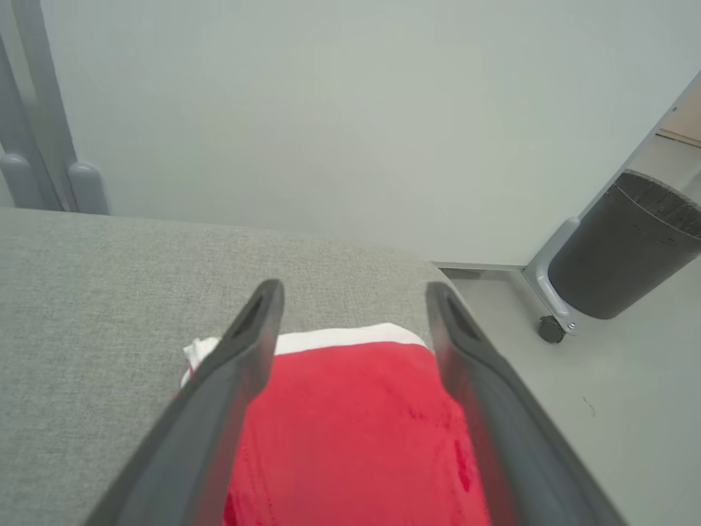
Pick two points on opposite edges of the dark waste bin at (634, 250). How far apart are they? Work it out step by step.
Actual span ~ 38.0 cm
Edge pixels: (581, 312), (684, 195)
Apparent span = sqrt((684 - 581)**2 + (312 - 195)**2) = 156 px
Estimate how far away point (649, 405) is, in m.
0.720
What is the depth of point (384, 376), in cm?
21.4
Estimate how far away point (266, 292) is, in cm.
10.0
